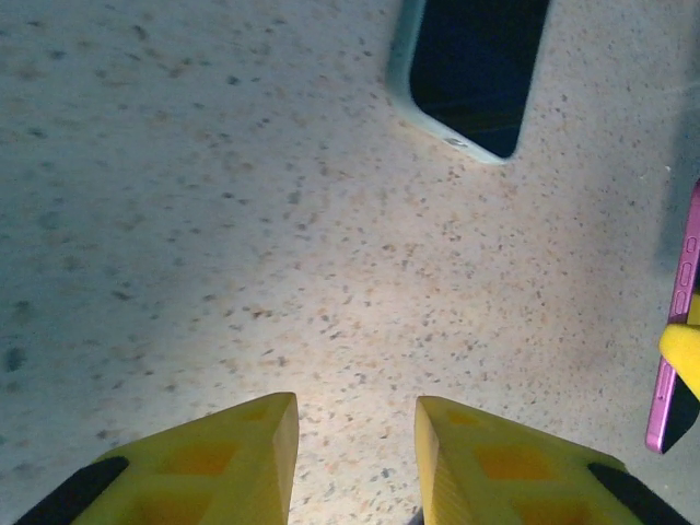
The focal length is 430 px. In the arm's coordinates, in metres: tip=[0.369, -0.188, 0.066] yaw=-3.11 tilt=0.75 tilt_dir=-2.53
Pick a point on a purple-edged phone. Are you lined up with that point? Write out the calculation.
Purple-edged phone: pixel (674, 410)
Where the gripper would land if lowered vertically: (252, 357)
Offset right in the picture: about 0.200 m
Offset up in the picture: about -0.052 m
Picture right, in the arm's axes = (cos(yaw), sin(yaw)) = (cos(-3.11), sin(-3.11)) = (-1.000, -0.032)
Picture up, in the arm's axes = (-sin(yaw), cos(yaw)) = (0.032, -1.000)
Move = offset right * picture right + offset up * picture up = 0.200 * (-1.000, -0.032) + (-0.052) * (0.032, -1.000) = (-0.202, 0.046) m
New position = tip + move = (0.369, -0.188) + (-0.202, 0.046) = (0.167, -0.142) m
Distance to move = sqrt((-0.202)^2 + 0.046^2) = 0.207 m
Lined up (within 0.02 m)? 0.207 >= 0.02, so no
